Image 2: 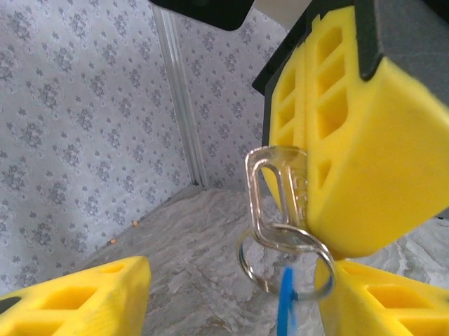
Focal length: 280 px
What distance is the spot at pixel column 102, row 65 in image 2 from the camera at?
25.8 inches
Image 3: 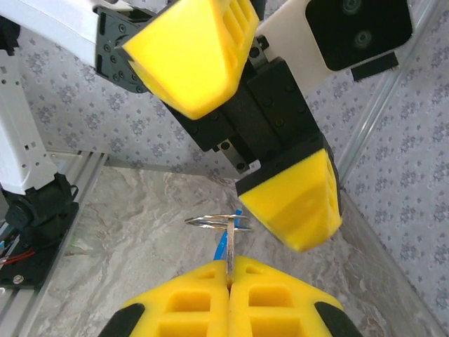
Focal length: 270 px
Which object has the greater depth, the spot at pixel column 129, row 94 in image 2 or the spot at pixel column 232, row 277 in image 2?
the spot at pixel column 129, row 94 in image 2
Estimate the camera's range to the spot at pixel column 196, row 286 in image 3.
2.8 inches
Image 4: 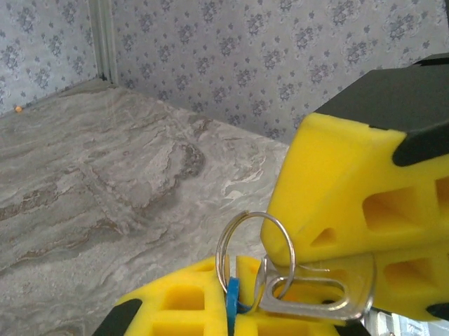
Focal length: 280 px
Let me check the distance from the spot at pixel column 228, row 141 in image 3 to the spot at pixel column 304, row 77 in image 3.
2.4 inches
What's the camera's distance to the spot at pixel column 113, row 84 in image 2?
26.9 inches
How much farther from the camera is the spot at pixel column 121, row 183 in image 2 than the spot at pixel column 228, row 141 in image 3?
21.4 inches
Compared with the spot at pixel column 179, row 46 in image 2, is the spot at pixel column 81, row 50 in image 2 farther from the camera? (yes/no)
no
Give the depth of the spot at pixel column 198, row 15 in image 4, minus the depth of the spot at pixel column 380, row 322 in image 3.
5.7 inches
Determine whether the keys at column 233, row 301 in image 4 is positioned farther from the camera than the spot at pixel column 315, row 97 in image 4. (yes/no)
no
